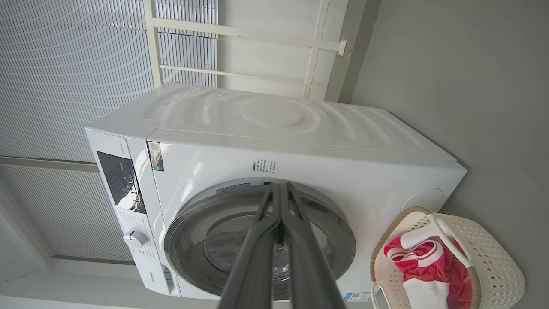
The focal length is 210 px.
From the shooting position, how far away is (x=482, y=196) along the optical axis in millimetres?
430

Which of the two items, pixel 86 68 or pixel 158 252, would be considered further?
pixel 86 68

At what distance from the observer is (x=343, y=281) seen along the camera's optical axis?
25.45 inches

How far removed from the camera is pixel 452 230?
38.4 cm

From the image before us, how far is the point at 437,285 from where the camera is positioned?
40.3 centimetres

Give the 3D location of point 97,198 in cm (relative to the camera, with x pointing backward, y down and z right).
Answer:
(-164.1, 36.5, -140.8)

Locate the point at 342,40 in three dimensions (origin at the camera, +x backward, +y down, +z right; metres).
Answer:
(-1.103, -0.595, 0.362)

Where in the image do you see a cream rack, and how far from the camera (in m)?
(240, 32), 1.080 m

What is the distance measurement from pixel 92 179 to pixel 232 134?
1.696 meters

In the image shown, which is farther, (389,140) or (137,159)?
(389,140)

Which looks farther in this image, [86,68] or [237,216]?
[86,68]

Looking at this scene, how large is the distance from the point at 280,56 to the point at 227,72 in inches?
12.67

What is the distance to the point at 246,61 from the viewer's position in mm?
1196

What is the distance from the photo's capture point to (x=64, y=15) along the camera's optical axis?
106.3 centimetres

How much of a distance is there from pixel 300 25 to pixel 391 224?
1.053 meters

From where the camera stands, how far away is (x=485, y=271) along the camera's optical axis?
0.323 m

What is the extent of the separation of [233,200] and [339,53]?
1016mm

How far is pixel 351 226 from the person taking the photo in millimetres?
534
